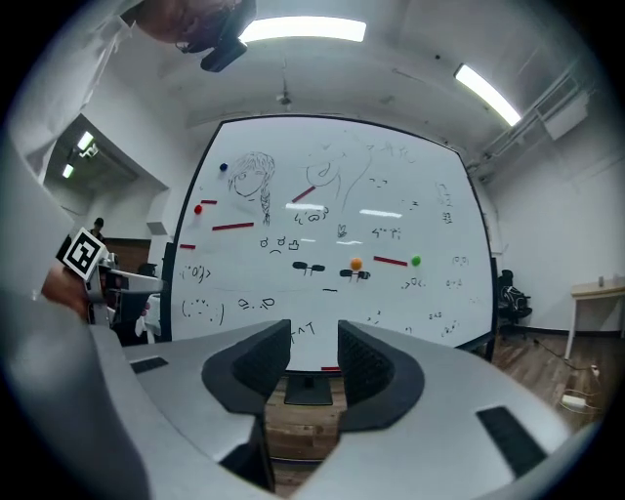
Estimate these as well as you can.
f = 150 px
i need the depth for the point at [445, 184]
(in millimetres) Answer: 459
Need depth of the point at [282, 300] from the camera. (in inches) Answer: 13.8
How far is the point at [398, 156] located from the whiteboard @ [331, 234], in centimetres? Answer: 43.1
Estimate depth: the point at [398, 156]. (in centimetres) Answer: 46.9
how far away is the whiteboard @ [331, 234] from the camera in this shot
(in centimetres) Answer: 39.0
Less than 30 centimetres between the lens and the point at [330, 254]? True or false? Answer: False.
